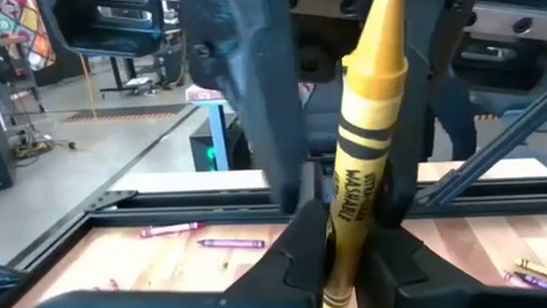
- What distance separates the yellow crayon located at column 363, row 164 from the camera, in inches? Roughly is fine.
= 3
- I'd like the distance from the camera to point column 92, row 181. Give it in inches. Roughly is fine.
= 120
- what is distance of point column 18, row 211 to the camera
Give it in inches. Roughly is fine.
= 106
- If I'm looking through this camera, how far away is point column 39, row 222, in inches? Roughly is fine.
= 98
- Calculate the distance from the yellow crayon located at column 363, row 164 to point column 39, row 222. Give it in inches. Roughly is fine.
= 114
